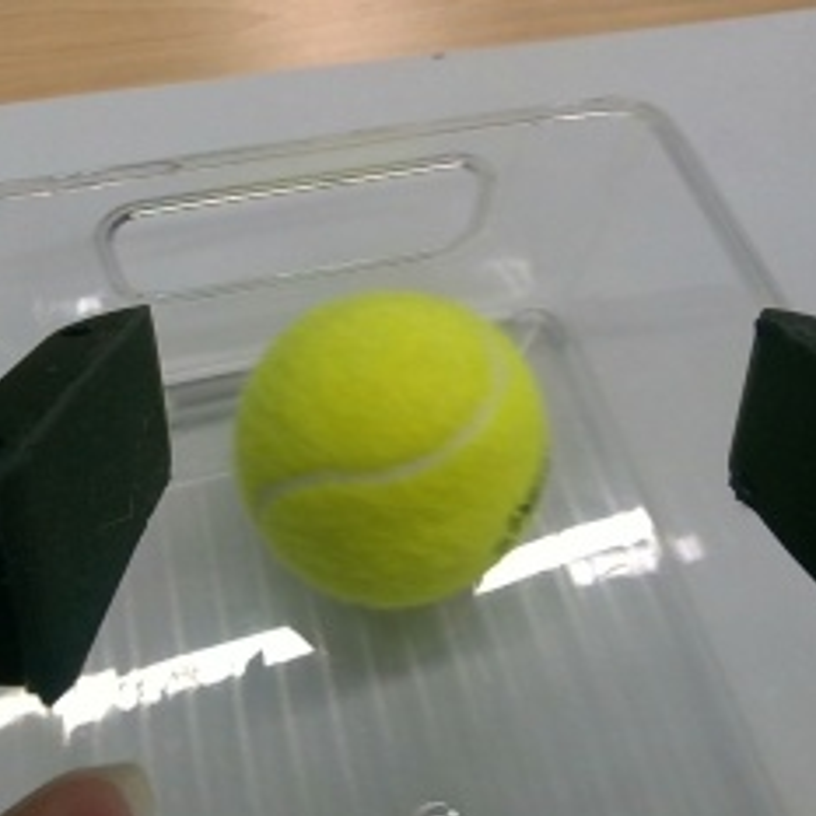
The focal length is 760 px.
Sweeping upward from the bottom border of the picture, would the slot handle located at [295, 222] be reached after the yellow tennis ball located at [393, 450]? Yes.
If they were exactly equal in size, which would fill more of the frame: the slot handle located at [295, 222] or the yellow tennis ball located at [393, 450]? The yellow tennis ball.
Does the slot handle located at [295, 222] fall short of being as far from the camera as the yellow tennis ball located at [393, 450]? No.
